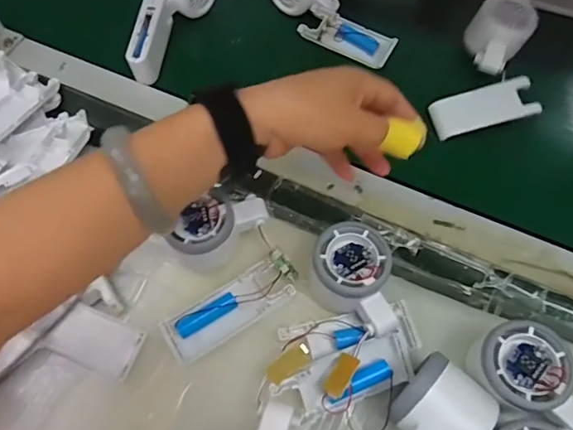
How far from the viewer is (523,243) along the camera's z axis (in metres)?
0.443

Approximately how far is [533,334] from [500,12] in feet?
1.086

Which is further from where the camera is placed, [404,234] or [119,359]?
[404,234]

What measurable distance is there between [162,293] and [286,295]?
4.04 inches

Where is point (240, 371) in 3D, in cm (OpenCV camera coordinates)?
(-3.6, 12.0, 38.2)

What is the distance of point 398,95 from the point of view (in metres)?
0.359

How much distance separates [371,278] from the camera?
1.185 ft

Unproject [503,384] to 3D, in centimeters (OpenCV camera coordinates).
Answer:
(14.4, 11.2, 33.7)

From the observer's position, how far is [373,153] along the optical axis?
15.45 inches

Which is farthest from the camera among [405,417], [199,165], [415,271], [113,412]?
[415,271]

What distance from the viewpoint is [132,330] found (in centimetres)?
37.8

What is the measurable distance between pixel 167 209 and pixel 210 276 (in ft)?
0.401

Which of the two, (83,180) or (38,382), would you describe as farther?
(38,382)

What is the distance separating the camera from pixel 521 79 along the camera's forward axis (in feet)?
1.633

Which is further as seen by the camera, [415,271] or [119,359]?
[415,271]

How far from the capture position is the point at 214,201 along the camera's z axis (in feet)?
1.287

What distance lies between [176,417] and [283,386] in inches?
3.45

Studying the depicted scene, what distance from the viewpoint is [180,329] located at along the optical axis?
38.3cm

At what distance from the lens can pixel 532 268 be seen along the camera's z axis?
16.65 inches

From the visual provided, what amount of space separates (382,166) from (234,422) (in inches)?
8.94

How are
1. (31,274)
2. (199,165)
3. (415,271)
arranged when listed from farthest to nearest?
(415,271)
(199,165)
(31,274)

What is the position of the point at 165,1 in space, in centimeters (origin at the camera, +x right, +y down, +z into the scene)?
(-13.7, -24.1, 53.9)

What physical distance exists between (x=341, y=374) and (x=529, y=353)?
128mm
